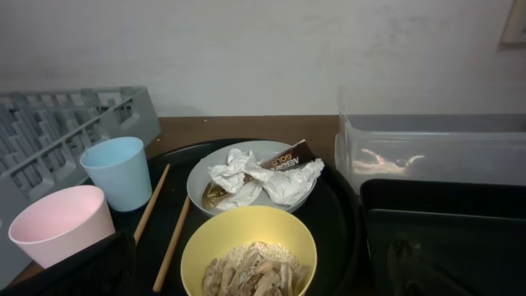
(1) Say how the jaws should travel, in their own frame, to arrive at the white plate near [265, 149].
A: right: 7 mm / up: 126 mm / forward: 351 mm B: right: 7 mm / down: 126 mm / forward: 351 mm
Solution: B
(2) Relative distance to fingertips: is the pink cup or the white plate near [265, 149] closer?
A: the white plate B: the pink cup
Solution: B
